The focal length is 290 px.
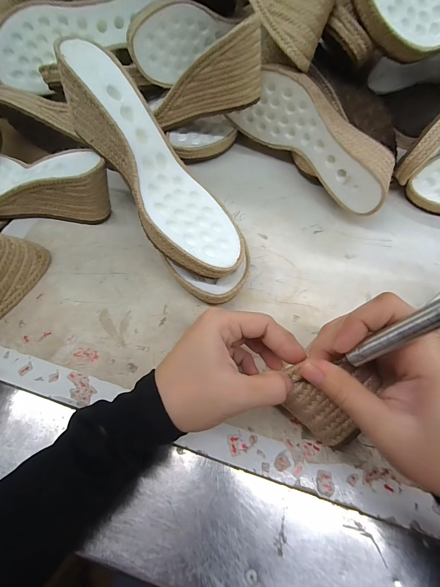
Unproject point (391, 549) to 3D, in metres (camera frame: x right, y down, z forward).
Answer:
(0.129, 0.193, 0.216)

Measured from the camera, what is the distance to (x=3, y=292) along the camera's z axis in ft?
0.888

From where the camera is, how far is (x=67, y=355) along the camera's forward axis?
0.259 meters

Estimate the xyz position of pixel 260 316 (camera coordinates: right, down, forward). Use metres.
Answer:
(0.029, 0.017, 0.205)

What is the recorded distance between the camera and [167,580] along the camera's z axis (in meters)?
0.204

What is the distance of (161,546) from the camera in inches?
8.36

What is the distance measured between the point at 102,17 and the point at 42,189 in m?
0.260

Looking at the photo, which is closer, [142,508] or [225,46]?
[142,508]

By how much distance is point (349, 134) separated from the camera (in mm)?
307

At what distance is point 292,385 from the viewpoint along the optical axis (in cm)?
20.7

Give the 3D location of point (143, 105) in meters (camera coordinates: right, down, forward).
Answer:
(-0.072, -0.177, 0.268)

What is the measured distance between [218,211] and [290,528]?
27.8 centimetres

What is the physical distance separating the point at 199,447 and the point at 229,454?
0.024 metres

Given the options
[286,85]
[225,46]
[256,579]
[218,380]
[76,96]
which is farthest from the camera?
[286,85]

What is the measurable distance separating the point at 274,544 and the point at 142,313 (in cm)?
21.7

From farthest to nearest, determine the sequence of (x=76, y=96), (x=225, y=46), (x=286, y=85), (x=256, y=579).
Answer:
(x=286, y=85) → (x=225, y=46) → (x=76, y=96) → (x=256, y=579)

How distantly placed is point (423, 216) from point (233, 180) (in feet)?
0.792

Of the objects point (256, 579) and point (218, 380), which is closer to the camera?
point (218, 380)

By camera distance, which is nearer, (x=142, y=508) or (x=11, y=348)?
(x=142, y=508)

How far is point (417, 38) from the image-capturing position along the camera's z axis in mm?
295

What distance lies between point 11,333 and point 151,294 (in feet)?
0.438

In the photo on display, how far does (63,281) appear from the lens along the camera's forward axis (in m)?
0.299

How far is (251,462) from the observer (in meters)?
0.223
